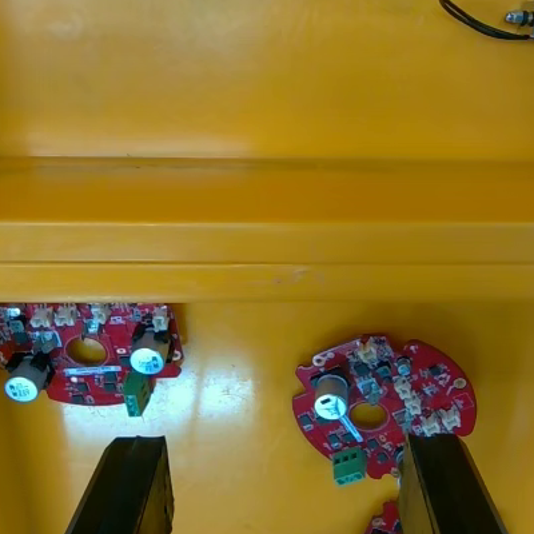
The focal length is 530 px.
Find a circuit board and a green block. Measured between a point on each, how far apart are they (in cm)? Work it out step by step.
Circuit board: at (415, 387), depth ≈ 25.6 cm
Green block: at (349, 465), depth ≈ 27.3 cm
Offset in the image plane ≈ 5.6 cm
Depth offset = 27.3 - 25.6 = 1.7 cm
Total distance = sqrt(offset in the image plane^2 + depth offset^2) = sqrt(5.6^2 + 1.7^2) = 5.9 cm
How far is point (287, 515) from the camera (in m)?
0.30
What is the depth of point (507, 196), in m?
0.20
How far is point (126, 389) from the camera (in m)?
0.25
